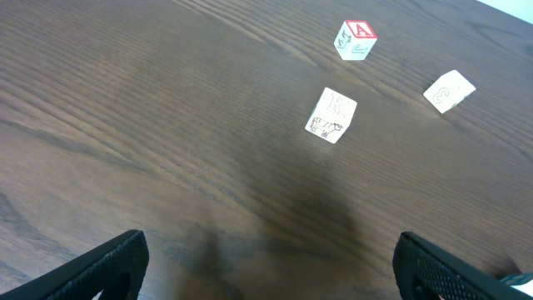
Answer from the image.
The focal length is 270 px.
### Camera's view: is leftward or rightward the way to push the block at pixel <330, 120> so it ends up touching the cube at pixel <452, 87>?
rightward

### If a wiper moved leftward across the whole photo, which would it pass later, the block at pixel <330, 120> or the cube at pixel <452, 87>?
the block

